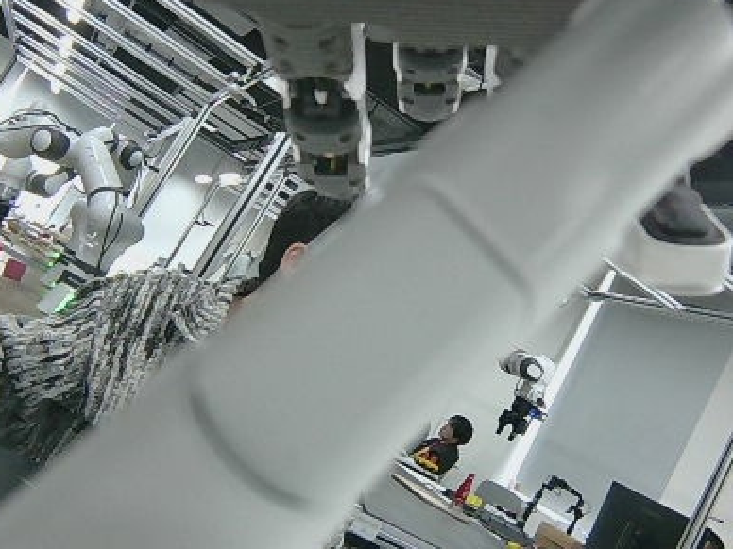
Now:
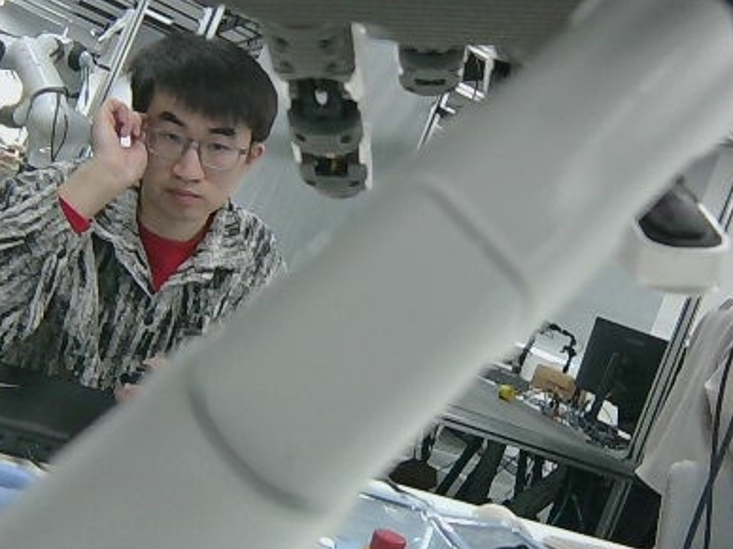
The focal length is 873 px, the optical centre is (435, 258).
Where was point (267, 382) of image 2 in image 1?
moved
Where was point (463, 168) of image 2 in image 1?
moved
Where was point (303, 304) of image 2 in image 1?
moved
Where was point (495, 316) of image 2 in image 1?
moved
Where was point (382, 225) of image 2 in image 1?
moved
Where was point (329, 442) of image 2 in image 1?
moved
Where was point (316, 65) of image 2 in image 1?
on the gripper
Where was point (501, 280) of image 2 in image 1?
moved
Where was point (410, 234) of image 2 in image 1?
moved
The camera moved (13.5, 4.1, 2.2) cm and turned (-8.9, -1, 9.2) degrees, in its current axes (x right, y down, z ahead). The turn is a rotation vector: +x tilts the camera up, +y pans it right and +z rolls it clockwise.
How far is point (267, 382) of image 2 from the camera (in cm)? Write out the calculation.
Same point in image 1: it moved, so can't triangulate
Depth ≈ 6.6 cm
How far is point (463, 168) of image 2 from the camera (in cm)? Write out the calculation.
Same point in image 1: it moved, so can't triangulate
Depth ≈ 7.1 cm
